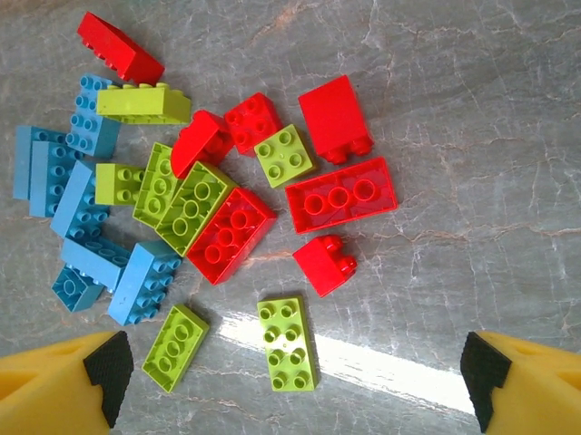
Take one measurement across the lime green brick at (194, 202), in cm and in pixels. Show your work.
Physical size ≈ 6.7 cm
Endpoints: (166, 241), (219, 170)
Size in pixels = √((219 - 166)² + (241 - 170)²) = 89 px
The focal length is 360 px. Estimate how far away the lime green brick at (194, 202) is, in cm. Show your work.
Depth = focal length · physical size / size in pixels = 360 · 6.7 / 89 = 27.1 cm
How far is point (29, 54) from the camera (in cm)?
34.3
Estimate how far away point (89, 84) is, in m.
0.287
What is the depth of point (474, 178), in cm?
21.0
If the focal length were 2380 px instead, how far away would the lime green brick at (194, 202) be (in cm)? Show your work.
Depth = focal length · physical size / size in pixels = 2380 · 6.7 / 89 = 179.2 cm
